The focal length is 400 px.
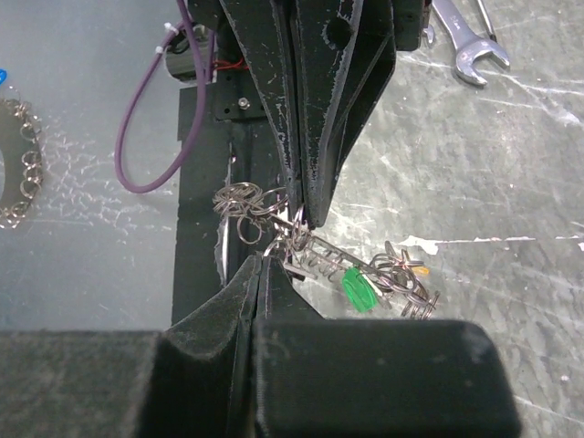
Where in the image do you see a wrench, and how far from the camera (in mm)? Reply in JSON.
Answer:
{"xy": [470, 44], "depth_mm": 398}

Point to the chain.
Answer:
(396, 274)

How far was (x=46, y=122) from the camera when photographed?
18.74 inches

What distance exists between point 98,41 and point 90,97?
0.261ft

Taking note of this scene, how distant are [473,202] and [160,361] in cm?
38.0

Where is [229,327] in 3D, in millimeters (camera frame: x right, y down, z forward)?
(-13, 22, 80)

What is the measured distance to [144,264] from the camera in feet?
1.335

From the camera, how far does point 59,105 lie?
479mm

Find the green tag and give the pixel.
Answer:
(359, 289)

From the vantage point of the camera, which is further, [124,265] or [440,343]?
[124,265]

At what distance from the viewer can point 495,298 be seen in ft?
1.139

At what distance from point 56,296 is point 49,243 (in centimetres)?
6.1

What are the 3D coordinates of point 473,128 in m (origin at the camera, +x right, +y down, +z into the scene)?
(0.175, -0.088, 0.386)

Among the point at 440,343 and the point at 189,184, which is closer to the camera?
the point at 440,343

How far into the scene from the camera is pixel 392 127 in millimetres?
400

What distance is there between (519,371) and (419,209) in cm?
15.8

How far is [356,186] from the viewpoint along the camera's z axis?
0.392 meters

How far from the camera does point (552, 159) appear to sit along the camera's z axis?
36.7 cm

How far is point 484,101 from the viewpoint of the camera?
1.280 ft

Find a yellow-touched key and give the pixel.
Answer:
[421, 270]

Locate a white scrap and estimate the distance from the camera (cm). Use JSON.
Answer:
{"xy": [424, 245], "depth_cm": 36.8}

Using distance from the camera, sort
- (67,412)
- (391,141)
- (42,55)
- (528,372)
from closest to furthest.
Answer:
(67,412)
(528,372)
(391,141)
(42,55)
